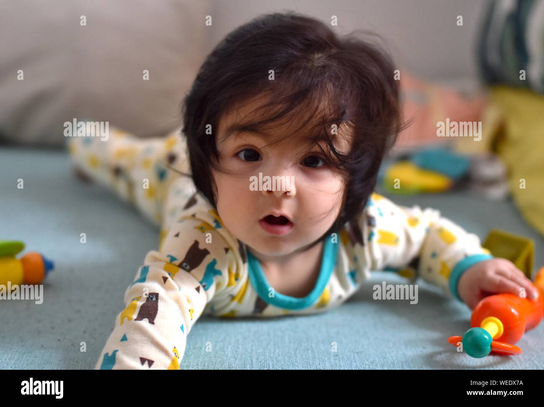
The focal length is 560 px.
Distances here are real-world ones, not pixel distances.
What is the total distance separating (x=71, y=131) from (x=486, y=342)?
1065 mm

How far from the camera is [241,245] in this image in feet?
2.24

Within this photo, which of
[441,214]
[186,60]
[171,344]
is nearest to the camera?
[171,344]

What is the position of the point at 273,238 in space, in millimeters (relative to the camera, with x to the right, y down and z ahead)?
(2, 39, 623)

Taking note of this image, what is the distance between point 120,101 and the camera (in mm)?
1354

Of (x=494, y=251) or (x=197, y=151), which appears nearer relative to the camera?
(x=197, y=151)

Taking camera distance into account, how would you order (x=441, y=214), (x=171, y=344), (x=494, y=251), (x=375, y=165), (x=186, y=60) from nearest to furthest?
1. (x=171, y=344)
2. (x=375, y=165)
3. (x=494, y=251)
4. (x=441, y=214)
5. (x=186, y=60)

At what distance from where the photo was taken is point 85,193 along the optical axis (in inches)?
45.9

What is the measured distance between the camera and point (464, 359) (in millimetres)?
618

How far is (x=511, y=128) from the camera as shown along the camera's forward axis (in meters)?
1.32

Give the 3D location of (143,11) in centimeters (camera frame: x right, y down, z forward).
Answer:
(-31, -46, 135)

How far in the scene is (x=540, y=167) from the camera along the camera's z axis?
112 cm

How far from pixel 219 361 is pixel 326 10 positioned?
116cm

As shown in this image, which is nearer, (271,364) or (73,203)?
(271,364)

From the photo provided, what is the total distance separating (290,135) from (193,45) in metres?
0.94

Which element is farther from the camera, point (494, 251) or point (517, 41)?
point (517, 41)

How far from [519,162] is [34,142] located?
116cm

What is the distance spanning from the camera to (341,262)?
75cm

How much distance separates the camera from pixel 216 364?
0.60 m

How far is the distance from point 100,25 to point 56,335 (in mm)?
903

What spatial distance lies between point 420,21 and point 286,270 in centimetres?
120

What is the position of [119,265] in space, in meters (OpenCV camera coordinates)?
(-0.23, 0.09, 0.84)

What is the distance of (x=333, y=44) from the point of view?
0.64 metres
